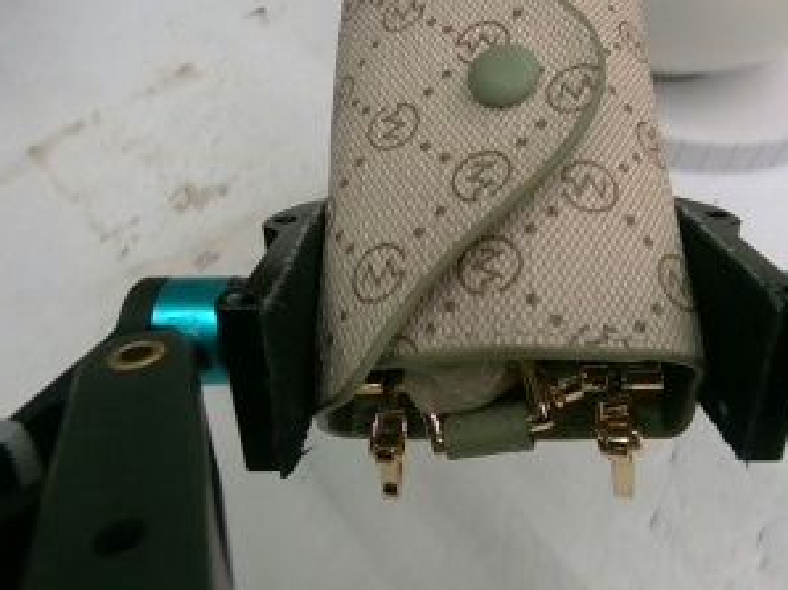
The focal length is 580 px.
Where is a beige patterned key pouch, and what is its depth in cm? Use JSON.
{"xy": [506, 287], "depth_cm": 8.5}
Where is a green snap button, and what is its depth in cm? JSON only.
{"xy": [506, 70], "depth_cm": 9.4}
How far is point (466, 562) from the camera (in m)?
0.149
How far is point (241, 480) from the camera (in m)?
0.154
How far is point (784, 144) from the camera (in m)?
0.216
